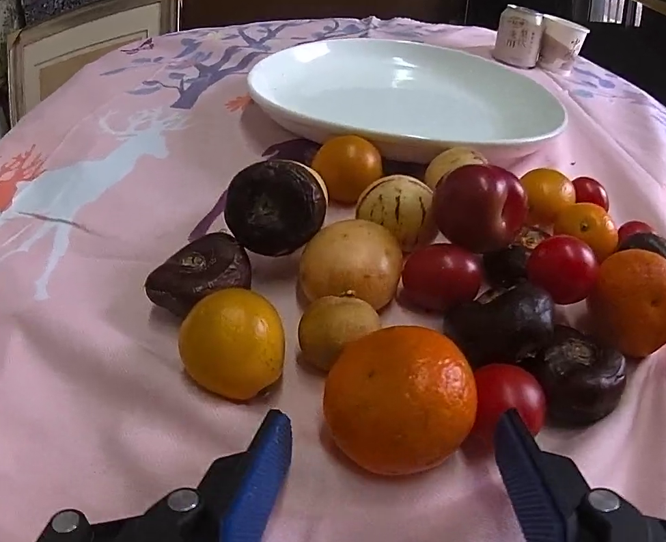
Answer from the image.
Question: Quick one: depth of point (645,46)? Tell me briefly.
Answer: Roughly 103.6 cm.

Question: Which of the two, point (574,103) or the white oval ceramic plate @ (404,98), is further from the camera? Answer in a sentence.
Answer: Point (574,103), it's more distant.

Question: Can you tell how far point (663,64) is from the camera? Answer in a sentence.
Answer: I'd say 106.4 cm.

Question: closer to camera: point (326,427) or point (276,424)? Tell me briefly.
Answer: Point (276,424), by the look of it.

Question: How far away does point (455,147) sit from the point where this was shot? Answer in a sentence.
Answer: Point (455,147) sits about 21.3 cm away.

Question: Quick one: depth of point (478,130)? Tell me briefly.
Answer: Close to 30.1 cm.

Question: how far apart point (663,64) and the white oval ceramic plate @ (404,98)
Tell me briefly.
Answer: Roughly 148.6 cm.

Question: Estimate the distance that separates point (574,103) and point (326,427). Tell me briefly.
Answer: Roughly 46.7 cm.

